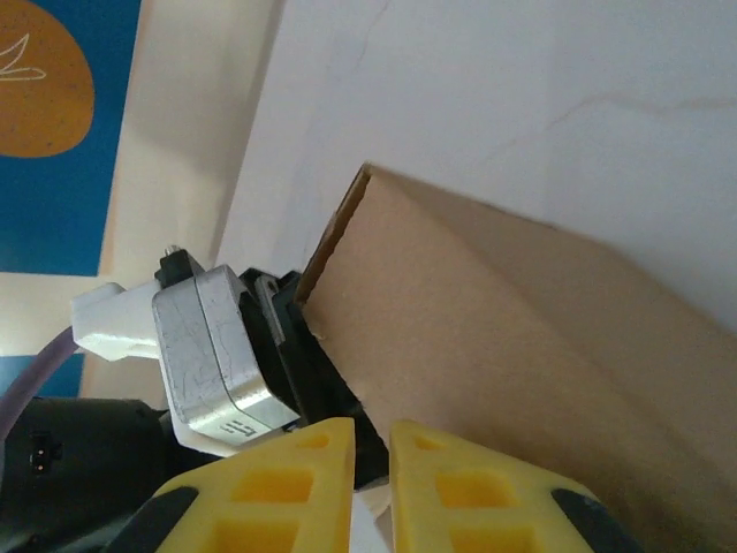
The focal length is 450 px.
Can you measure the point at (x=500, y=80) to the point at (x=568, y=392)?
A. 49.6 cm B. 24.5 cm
B. 24.5 cm

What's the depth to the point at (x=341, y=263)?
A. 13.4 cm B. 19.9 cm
A. 13.4 cm

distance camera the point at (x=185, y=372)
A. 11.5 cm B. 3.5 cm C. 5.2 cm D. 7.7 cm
A. 11.5 cm

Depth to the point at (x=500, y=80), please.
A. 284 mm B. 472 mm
A. 284 mm

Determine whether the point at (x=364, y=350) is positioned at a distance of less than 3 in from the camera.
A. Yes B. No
B. No

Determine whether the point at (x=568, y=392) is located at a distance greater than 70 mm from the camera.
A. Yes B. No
A. Yes

